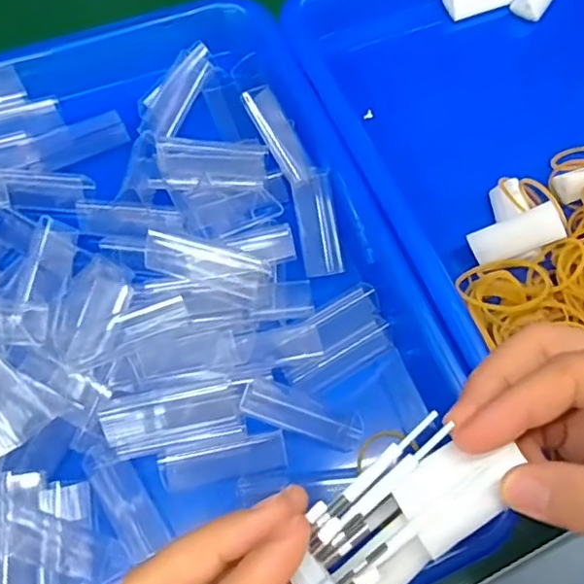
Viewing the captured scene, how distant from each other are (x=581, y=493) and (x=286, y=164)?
21.6 cm

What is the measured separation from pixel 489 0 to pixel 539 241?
0.181 meters

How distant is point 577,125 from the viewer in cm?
36.9

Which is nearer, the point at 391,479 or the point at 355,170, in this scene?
the point at 391,479

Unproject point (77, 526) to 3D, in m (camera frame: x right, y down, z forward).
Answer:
(-0.086, 0.097, 0.256)

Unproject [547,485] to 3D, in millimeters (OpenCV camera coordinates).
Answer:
(80, 60, 173)

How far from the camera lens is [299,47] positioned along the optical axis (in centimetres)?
33.7

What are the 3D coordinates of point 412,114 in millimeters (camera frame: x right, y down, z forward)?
(77, -110, 360)

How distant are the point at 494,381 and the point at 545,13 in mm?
286

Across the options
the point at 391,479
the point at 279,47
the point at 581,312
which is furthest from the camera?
the point at 279,47

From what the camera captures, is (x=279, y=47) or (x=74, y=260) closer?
(x=74, y=260)

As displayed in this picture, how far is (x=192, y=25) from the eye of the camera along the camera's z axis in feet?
1.172

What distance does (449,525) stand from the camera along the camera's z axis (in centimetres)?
18.6

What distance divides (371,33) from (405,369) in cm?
21.9

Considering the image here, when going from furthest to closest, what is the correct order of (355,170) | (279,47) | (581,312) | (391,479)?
(279,47) > (355,170) > (581,312) > (391,479)

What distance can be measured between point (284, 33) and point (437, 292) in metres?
0.178

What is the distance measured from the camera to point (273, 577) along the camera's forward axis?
16.6 cm

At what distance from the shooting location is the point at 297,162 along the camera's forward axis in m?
0.315

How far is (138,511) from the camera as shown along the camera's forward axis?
26.3 cm

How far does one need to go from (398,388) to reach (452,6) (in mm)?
248

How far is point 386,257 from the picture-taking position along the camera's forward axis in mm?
288

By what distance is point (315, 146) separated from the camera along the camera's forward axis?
315 millimetres

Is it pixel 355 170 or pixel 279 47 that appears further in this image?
pixel 279 47
